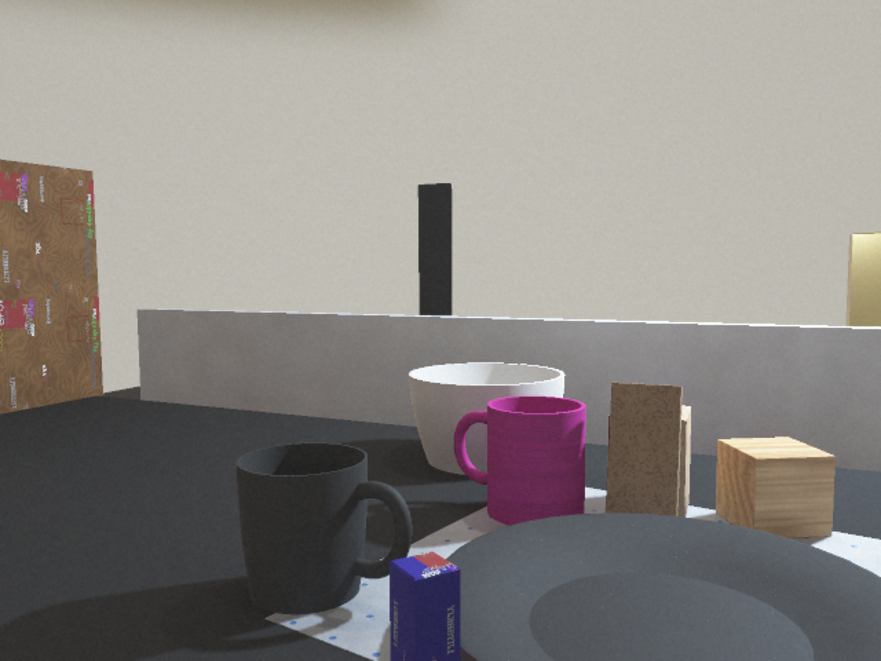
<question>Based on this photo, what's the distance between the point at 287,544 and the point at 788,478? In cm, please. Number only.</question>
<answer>35.3</answer>
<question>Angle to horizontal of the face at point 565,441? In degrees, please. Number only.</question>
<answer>90</answer>
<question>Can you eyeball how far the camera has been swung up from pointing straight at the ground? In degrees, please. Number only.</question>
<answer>85</answer>
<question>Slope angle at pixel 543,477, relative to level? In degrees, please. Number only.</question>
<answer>90</answer>
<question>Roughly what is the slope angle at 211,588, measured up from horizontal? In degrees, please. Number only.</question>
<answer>0</answer>
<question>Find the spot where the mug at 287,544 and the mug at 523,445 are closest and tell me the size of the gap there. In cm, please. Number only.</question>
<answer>13.4</answer>
